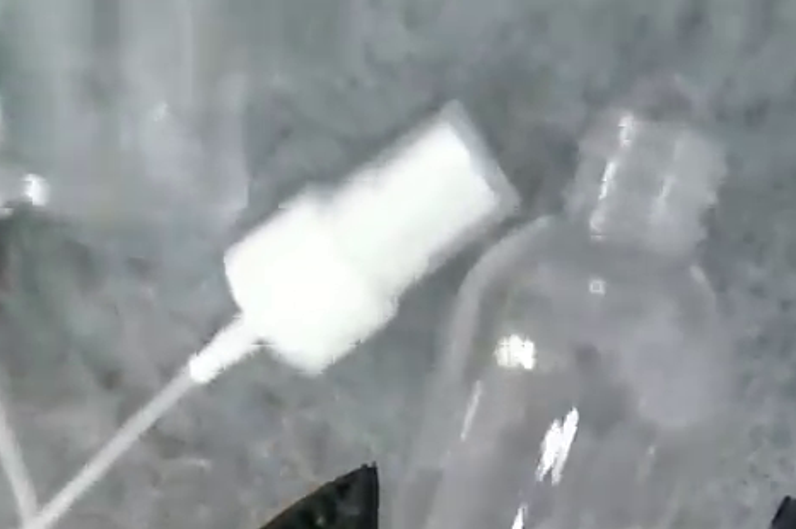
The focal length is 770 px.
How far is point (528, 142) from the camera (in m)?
0.12
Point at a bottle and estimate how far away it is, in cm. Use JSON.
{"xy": [576, 401], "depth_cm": 13.8}
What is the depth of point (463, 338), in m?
0.13
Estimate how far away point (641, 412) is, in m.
0.14
